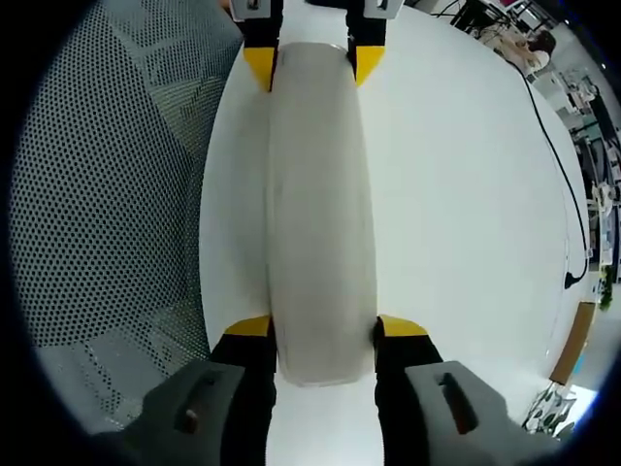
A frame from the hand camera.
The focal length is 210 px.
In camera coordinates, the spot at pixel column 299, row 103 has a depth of 9 centimeters.
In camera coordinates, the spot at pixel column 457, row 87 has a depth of 16 centimeters.
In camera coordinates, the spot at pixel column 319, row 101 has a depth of 10 centimeters.
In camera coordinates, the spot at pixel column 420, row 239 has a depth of 14 centimeters.
